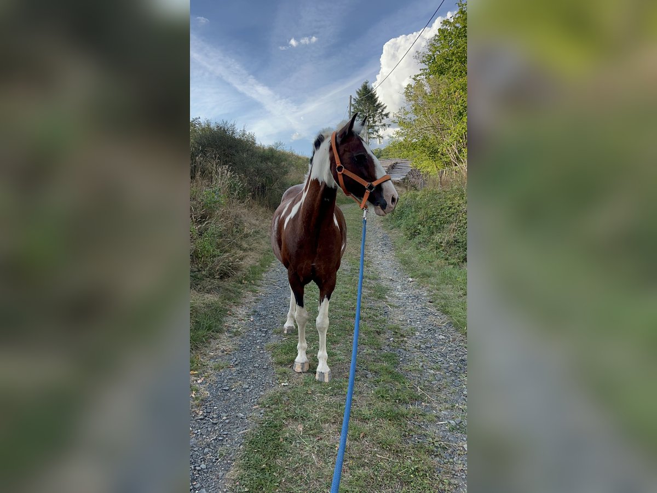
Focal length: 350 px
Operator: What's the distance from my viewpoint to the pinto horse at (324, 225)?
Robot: around 2.46 meters
